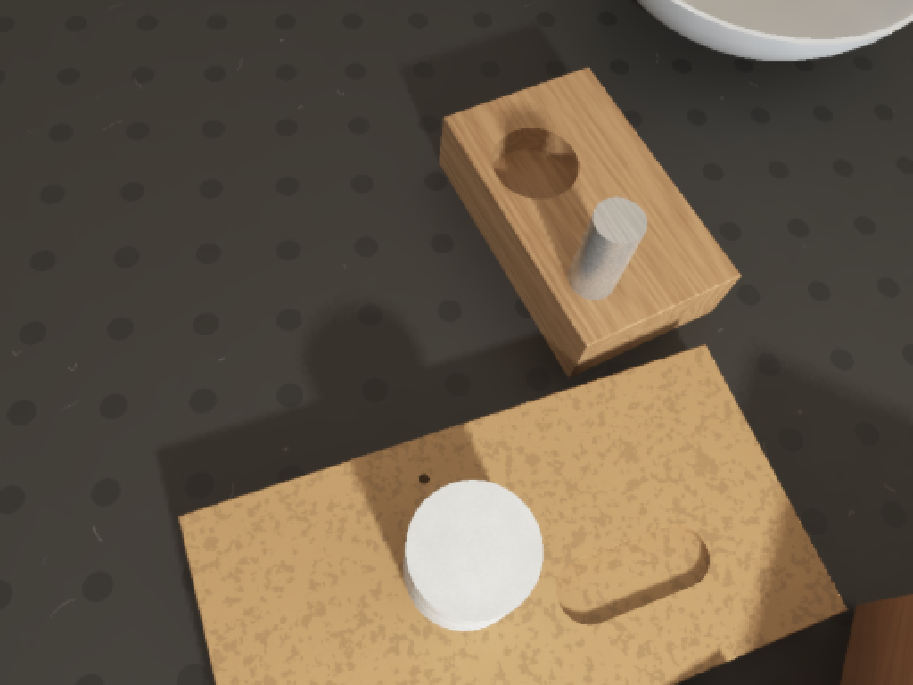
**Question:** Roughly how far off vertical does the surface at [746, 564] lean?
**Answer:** 90°

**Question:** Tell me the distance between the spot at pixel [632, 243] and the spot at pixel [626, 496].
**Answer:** 9.4 centimeters

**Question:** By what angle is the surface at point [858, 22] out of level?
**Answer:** 43°

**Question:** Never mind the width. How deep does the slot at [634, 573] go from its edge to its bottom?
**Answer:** 0.4 centimeters

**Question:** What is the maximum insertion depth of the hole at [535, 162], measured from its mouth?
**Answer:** 1.5 centimeters

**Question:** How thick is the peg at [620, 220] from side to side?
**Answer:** 2.0 centimeters

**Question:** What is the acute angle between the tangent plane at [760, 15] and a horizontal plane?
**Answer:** 0°

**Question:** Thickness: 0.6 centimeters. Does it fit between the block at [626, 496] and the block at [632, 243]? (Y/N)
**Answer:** Y

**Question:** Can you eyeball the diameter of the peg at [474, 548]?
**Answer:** 4.3 centimeters

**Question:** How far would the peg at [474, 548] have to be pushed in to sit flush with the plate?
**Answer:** 3.9 centimeters

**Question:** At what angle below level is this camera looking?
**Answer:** 65°

